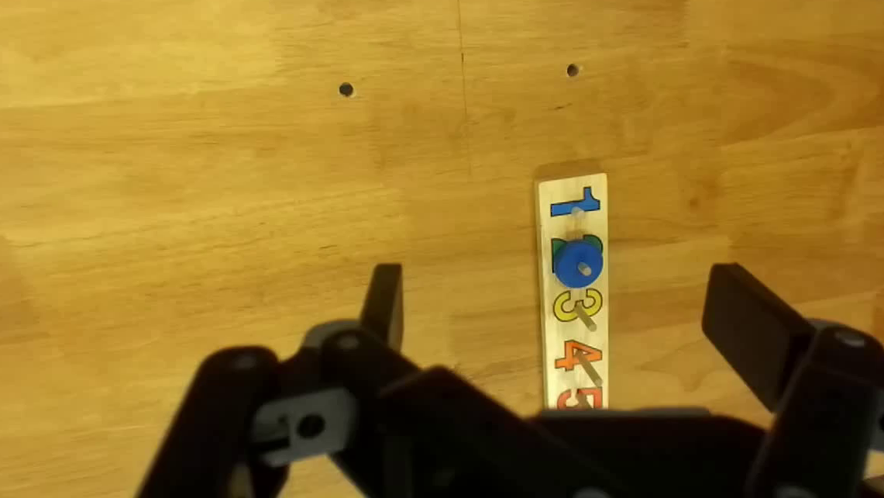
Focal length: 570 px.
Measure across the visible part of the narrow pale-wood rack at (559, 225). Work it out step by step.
Real size ≈ 5.7 cm
Edges: (540, 291), (608, 290)
Size in the image = √((608 - 540)² + (291 - 290)²) = 68 px
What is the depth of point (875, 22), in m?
0.443
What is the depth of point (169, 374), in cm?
42.0
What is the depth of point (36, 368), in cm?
40.3
